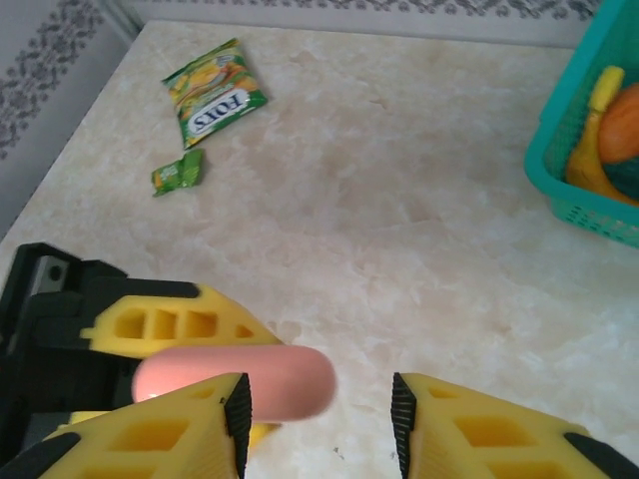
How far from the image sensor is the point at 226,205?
1.690 feet

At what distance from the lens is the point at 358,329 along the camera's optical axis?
404 mm

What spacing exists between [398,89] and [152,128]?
0.382m

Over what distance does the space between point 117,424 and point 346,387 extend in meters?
0.344

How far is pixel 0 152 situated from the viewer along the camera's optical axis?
0.634 metres

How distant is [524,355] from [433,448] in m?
0.341

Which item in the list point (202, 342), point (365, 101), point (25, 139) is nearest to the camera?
point (202, 342)

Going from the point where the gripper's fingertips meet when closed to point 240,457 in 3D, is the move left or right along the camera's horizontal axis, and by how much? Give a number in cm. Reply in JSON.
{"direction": "left", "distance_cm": 1.8}

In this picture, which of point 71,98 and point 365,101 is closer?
point 365,101

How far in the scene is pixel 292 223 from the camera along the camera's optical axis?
0.475 metres

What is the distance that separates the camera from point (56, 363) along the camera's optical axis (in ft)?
0.457

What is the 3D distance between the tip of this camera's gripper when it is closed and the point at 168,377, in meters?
0.046

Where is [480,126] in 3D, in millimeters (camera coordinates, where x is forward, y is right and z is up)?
(450, 186, 136)

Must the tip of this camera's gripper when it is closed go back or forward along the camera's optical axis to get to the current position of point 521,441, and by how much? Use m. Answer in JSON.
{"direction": "back", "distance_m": 0.031}

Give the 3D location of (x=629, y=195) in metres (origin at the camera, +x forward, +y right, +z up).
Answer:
(0.372, 0.297, 0.047)

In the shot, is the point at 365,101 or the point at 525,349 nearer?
the point at 525,349

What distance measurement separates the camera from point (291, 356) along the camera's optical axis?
0.113 m

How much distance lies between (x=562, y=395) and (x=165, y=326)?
0.343m

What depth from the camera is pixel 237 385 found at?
8.3cm

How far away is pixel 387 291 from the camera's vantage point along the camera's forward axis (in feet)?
1.347

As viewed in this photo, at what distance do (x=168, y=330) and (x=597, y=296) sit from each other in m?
0.374

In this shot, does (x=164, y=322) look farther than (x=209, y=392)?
Yes

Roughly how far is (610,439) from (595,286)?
127mm

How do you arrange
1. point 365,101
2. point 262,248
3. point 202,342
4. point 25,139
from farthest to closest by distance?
point 25,139
point 365,101
point 262,248
point 202,342

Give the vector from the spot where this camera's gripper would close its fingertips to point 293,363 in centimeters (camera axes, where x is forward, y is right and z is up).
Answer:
(1.8, -0.8, 0.1)

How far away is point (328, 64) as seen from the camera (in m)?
0.555

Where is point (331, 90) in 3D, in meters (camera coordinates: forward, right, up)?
(0.536, 0.017, 0.210)
